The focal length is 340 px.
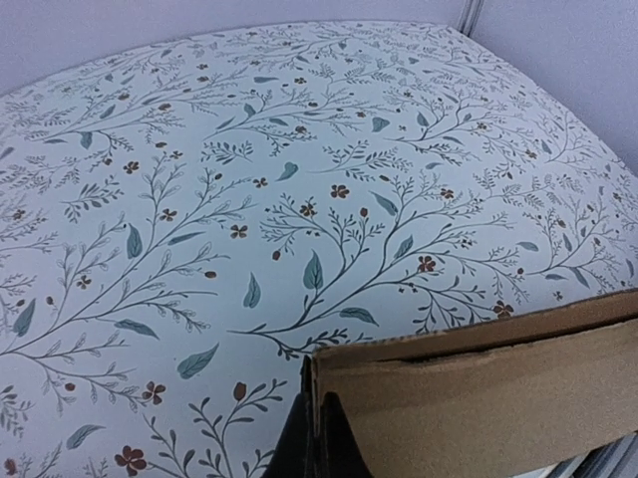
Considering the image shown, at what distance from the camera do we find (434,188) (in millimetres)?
307

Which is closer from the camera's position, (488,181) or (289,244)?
(289,244)

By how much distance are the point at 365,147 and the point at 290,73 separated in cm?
17.5

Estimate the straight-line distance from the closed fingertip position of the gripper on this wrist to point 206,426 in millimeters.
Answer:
117

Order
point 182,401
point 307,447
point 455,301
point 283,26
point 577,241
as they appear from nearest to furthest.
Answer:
1. point 307,447
2. point 182,401
3. point 455,301
4. point 577,241
5. point 283,26

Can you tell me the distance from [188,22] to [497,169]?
525 millimetres

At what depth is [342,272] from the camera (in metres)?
0.243

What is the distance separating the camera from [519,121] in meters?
0.420

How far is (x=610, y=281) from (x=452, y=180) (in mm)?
209

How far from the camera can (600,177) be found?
0.373 meters

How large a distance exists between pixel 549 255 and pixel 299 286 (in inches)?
9.42

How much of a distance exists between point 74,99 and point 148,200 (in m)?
0.262

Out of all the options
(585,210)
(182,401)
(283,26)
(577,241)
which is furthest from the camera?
(283,26)

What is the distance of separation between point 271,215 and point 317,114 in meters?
0.155

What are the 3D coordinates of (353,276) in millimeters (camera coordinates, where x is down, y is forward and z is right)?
(31, 242, 27)

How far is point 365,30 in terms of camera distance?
22.14 inches

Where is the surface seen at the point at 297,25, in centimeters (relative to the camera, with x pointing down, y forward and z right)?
(-38.3, 54.5, -3.4)

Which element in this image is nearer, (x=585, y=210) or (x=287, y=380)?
(x=287, y=380)

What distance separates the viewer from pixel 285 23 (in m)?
0.548

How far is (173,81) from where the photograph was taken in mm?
389

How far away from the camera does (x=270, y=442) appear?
169mm

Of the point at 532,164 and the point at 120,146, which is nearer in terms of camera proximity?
the point at 120,146

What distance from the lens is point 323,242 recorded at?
0.257 metres

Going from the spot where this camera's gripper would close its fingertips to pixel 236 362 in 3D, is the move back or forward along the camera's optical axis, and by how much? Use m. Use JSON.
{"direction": "forward", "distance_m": 0.104}

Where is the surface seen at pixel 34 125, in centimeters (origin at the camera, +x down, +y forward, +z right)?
(-14.1, 32.4, -36.8)

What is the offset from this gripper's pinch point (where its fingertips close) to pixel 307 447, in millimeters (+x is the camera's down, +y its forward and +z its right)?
(-5, -27, -2)

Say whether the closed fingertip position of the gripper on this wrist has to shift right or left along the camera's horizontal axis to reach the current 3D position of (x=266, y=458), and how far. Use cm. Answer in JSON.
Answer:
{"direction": "left", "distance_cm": 2.8}
